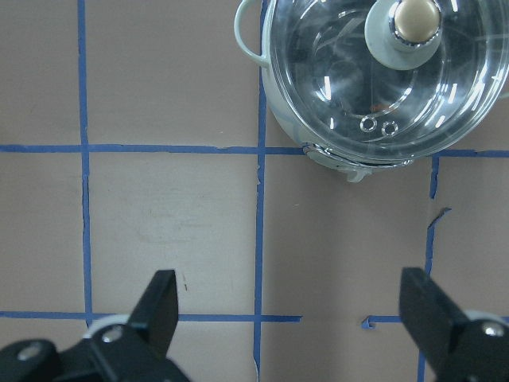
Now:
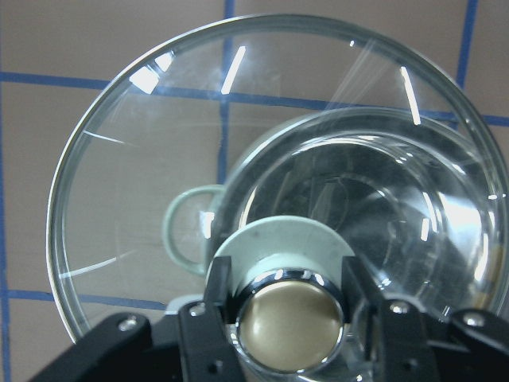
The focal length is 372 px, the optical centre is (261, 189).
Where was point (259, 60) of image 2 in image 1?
out of view
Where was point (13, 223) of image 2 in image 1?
[92, 86]
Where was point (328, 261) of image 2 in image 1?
out of view
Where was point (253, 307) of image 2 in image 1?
out of view
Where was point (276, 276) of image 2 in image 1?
out of view
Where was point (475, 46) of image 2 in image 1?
out of view
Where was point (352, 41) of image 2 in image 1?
out of view
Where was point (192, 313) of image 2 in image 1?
on the gripper
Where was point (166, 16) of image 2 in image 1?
out of view
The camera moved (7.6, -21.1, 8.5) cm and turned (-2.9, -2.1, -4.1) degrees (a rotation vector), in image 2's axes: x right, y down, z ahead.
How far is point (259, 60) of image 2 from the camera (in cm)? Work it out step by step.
Match in image 1: out of view, so can't triangulate
Depth by eye ≈ 38.0 cm
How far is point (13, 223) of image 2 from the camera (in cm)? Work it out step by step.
Match in image 1: (92, 86)
Lens distortion: small
With the camera's turn undone = (92, 86) rotated by (2.9, 2.1, 4.1) degrees = (114, 56)
Disparity in y = 56 − 223 = -167 px
Pixels from centre = 56 − 189 = -133 px
Depth = (focal length × move down − pixels from centre × move ahead) ÷ disparity = (372 × (-21.1) − (-133) × 8.5) ÷ (-167) = (-7849.2 − (-1130.5)) ÷ (-167) = -6718.7 ÷ (-167) = 40.2 cm
